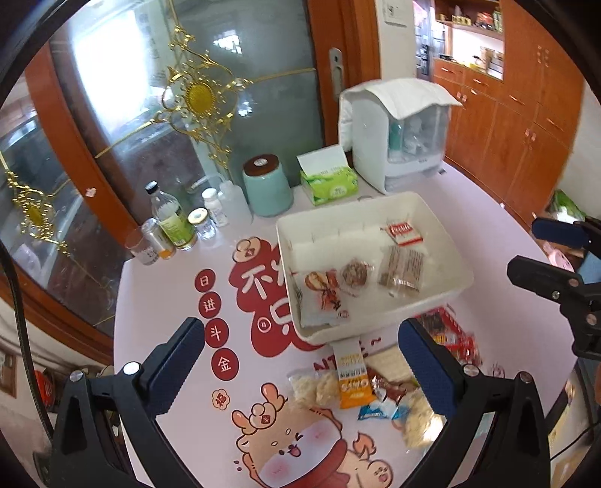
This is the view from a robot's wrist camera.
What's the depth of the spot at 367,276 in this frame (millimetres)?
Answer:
About 420 millimetres
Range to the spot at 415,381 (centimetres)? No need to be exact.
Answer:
About 29 centimetres
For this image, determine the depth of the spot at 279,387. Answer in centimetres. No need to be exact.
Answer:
About 33 centimetres
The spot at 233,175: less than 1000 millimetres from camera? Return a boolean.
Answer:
True
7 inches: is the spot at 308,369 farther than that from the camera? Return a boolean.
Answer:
True
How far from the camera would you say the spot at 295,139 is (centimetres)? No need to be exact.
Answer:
About 57 centimetres
